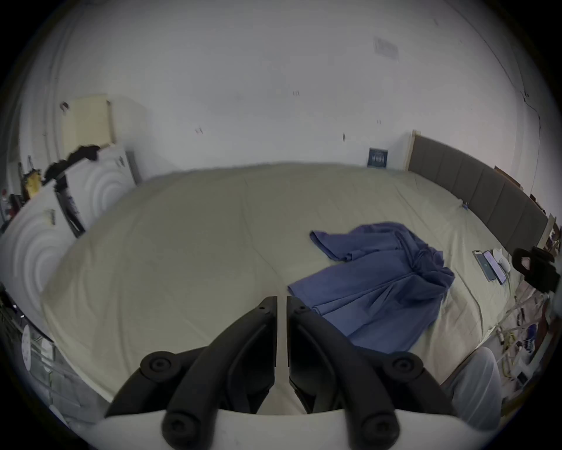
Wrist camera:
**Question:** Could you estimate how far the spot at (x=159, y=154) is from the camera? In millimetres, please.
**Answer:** ~968 mm

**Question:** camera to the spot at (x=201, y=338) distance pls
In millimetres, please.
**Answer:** ~218 mm

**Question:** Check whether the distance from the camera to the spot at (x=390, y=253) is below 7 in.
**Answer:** no

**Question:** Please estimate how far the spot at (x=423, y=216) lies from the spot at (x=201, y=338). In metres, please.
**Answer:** ~0.784 m

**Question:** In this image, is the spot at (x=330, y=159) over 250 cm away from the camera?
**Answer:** no

